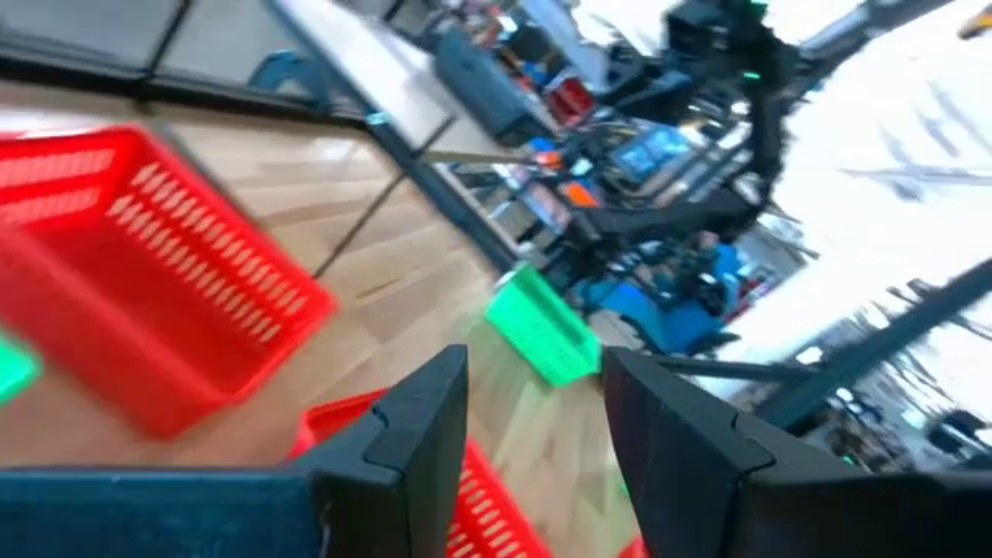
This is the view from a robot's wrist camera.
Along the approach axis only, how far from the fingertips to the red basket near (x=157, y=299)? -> 16.5 cm
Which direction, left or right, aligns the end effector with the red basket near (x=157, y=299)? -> Left
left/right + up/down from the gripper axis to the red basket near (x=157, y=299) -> 20.5 cm to the left, then 5.0 cm down
